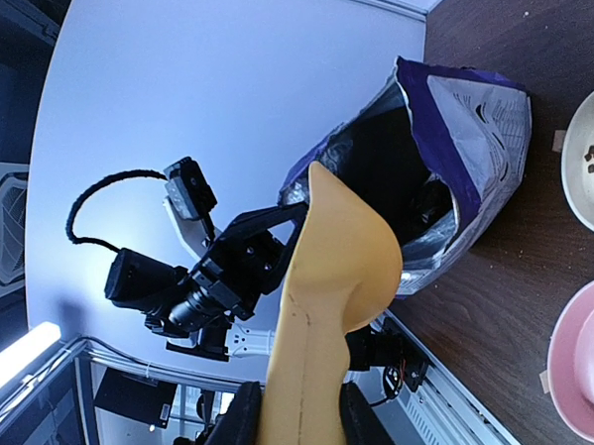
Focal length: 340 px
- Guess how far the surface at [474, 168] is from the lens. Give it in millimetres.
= 199
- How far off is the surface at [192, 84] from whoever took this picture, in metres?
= 0.697
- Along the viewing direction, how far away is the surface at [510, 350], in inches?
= 12.7
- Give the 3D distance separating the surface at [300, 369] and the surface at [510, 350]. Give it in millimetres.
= 361
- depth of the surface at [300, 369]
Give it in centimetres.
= 8.5
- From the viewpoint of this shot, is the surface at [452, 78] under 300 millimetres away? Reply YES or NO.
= YES
